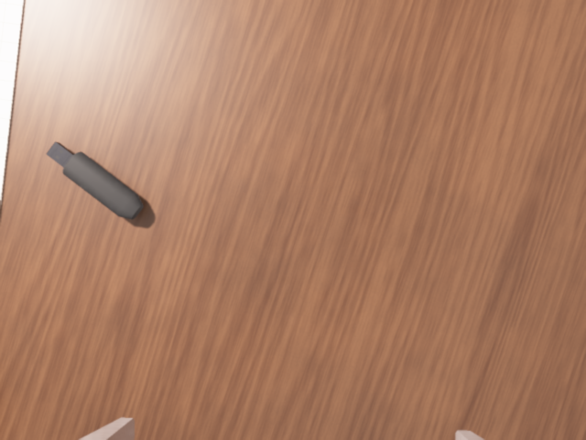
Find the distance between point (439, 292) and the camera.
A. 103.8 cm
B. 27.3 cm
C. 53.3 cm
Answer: B
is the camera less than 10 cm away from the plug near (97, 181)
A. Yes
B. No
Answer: B
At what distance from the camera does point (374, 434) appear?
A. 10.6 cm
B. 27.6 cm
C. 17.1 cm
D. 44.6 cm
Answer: B
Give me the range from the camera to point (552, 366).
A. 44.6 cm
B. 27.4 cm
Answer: B
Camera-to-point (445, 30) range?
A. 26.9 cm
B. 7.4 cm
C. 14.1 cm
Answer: A
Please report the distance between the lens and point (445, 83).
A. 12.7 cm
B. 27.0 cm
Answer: B
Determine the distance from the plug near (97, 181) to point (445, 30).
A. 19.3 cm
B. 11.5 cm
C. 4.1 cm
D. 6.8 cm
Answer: A
